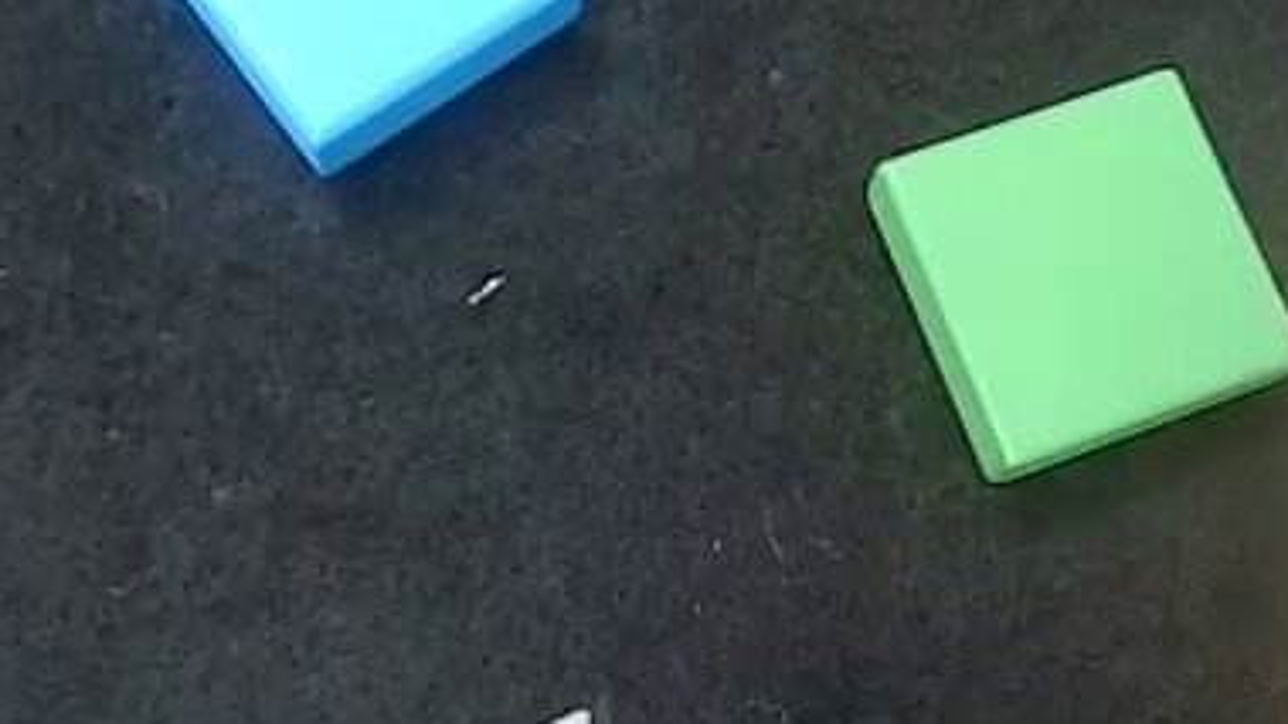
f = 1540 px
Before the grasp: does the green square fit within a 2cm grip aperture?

no

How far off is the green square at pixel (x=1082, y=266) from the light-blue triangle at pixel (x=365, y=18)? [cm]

7.8cm

